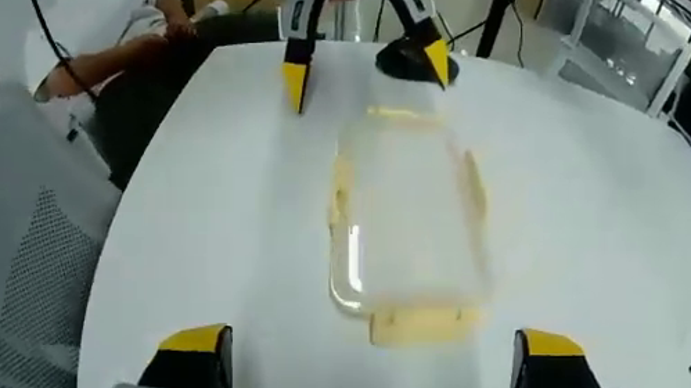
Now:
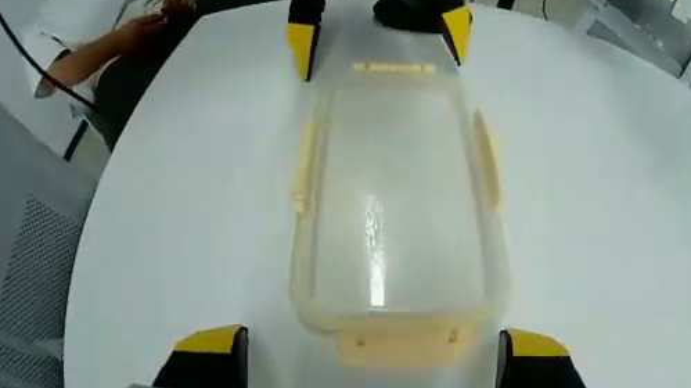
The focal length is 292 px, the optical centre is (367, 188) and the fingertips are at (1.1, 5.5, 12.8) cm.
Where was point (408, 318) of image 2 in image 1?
[426, 300]
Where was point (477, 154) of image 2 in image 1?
[465, 183]
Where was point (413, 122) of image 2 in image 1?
[413, 158]
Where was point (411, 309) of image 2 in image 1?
[431, 291]
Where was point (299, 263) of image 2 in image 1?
[337, 261]
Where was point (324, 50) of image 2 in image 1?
[314, 88]
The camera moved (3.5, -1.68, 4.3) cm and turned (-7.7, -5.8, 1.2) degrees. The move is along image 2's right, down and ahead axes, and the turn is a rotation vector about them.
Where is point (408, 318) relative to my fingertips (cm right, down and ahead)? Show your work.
Same point in image 1: (426, 300)
Lens distortion: small
Corrected for the turn = (426, 300) rotated by (7.7, 5.8, -1.2) degrees = (456, 258)
Disparity in y = 258 - 318 = -60 px
Pixels from centre = 258 - 188 = 70 px
Depth = (focal length * move down - pixels from centre * move ahead) / disparity = (292 * (-1.68) - 70 * 4.3) / (-60) = (-490.56 - 301) / (-60) = -791.56 / (-60) = 13.2 cm
Right of the camera ≈ 2.0 cm
Down from the camera ≈ 6.3 cm
Offset = (right, down, depth) - fingertips = (2.0, 6.3, 13.2) - (1.1, 5.5, 12.8) = (0.9, 0.8, 0.4) cm
Would the fingertips close on that exact spot? yes
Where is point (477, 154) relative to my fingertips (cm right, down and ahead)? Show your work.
Same point in image 1: (465, 183)
Lens distortion: small
Corrected for the turn = (465, 183) rotated by (7.7, 5.8, -1.2) degrees = (500, 140)
Disparity in x = 500 - 477 = 23 px
Pixels from centre = 500 - 367 = 133 px
Depth = (focal length * move right - pixels from centre * move ahead) / disparity = (292 * 3.5 - 133 * 4.3) / 23 = (1022 - 571.9) / 23 = 450.1 / 23 = 19.6 cm
Right of the camera ≈ 7.7 cm
Down from the camera ≈ -2.4 cm
Offset = (right, down, depth) - fingertips = (7.7, -2.4, 19.6) - (1.1, 5.5, 12.8) = (6.6, -7.9, 6.8) cm
Would the fingertips close on that exact spot? no
